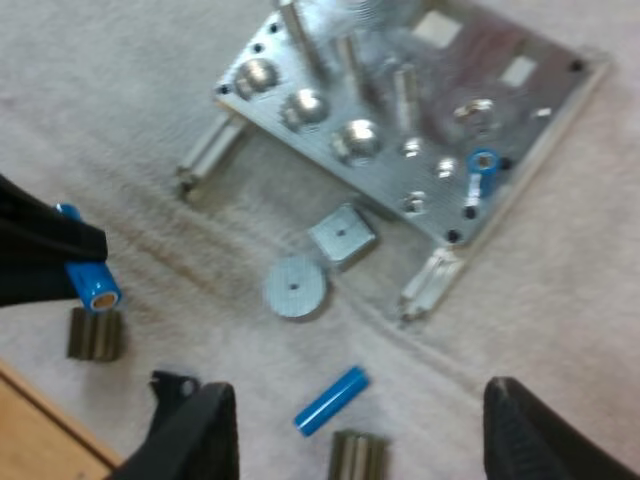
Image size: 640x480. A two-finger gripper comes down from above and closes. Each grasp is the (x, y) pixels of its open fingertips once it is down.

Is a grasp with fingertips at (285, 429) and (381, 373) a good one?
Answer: Yes

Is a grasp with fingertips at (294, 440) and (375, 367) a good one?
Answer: Yes

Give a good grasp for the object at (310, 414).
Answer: [[317, 380], [349, 422]]

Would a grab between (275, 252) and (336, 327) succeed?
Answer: Yes

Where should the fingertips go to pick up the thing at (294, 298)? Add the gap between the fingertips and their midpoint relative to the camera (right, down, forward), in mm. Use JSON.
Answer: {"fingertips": [[252, 289], [349, 295]], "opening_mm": 81, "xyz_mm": [-23, 35, 497]}

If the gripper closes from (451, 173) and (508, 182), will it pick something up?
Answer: Yes

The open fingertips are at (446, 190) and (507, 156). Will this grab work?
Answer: Yes

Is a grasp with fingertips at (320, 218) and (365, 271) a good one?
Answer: Yes

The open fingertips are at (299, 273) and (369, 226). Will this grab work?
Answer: No

